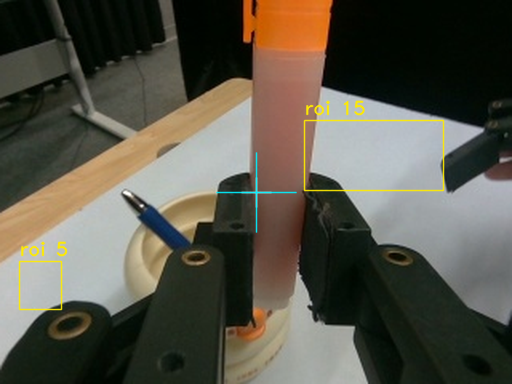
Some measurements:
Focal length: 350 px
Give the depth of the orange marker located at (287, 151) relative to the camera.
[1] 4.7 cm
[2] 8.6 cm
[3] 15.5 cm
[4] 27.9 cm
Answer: [2]
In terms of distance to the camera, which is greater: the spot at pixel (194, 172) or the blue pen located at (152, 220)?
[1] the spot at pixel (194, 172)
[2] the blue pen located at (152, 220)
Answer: [1]
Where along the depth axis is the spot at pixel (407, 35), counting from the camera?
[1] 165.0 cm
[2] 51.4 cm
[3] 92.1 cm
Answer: [3]
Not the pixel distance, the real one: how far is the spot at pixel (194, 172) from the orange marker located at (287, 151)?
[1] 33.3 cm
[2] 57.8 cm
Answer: [1]
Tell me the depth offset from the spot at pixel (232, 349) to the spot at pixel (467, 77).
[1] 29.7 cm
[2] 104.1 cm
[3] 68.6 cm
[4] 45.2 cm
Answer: [3]
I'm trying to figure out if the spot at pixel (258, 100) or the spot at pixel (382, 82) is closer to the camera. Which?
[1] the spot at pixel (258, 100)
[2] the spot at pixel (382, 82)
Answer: [1]
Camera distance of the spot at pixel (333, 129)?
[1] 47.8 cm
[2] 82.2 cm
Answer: [1]
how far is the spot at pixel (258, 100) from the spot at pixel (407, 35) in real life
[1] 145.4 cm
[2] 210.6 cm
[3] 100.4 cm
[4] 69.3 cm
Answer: [3]
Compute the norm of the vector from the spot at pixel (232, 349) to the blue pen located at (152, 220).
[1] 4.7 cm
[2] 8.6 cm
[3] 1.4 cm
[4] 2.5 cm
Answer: [2]
